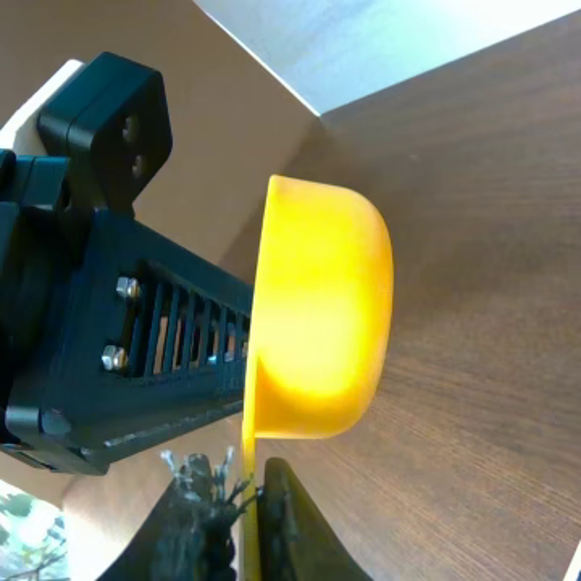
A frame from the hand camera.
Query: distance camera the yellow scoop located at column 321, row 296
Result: 10.5 cm
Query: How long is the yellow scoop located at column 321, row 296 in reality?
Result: 5.6 cm
